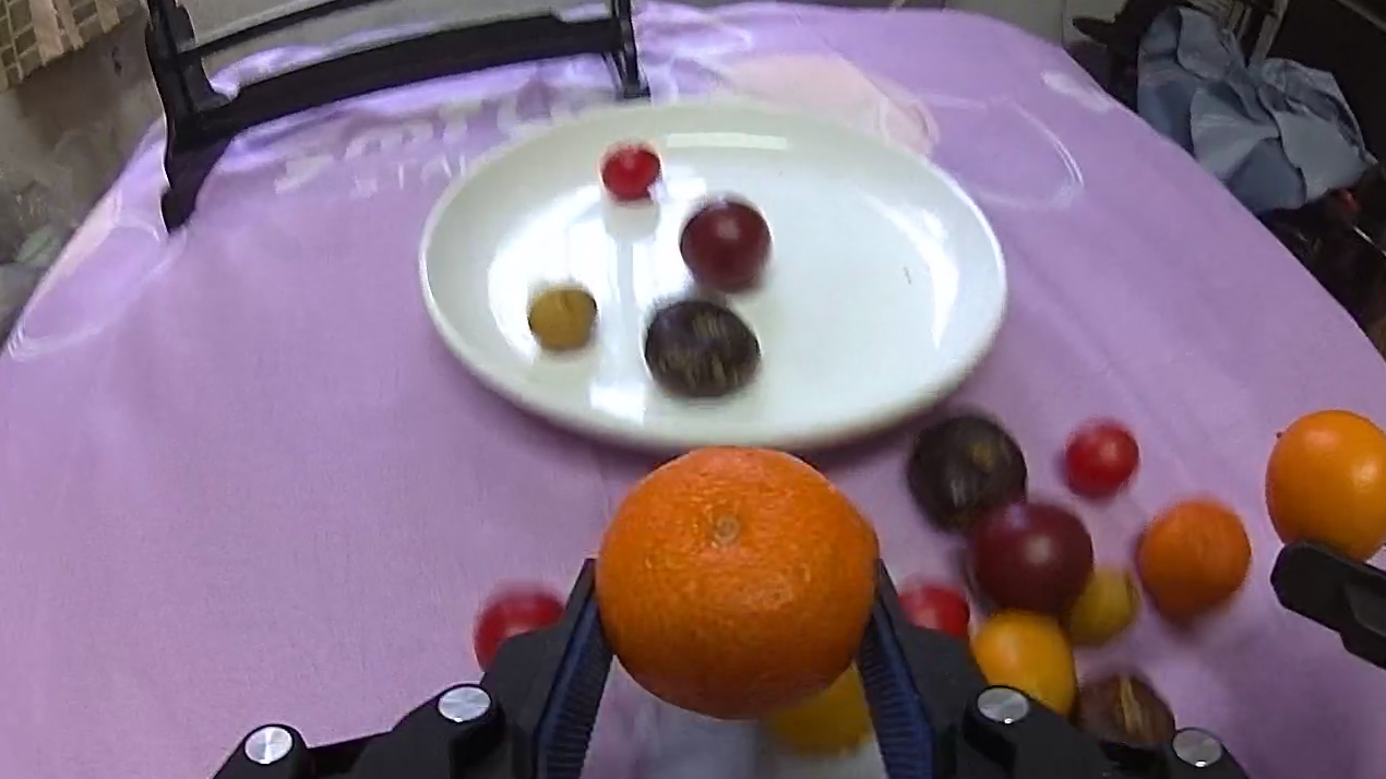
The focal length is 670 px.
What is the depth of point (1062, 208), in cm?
36.2
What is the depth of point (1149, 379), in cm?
27.7
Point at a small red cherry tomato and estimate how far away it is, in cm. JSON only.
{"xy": [932, 608], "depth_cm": 18.1}
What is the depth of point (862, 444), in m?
0.246
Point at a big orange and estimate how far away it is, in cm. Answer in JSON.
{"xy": [731, 568], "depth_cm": 9.2}
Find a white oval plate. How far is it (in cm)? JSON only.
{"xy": [877, 302], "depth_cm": 29.2}
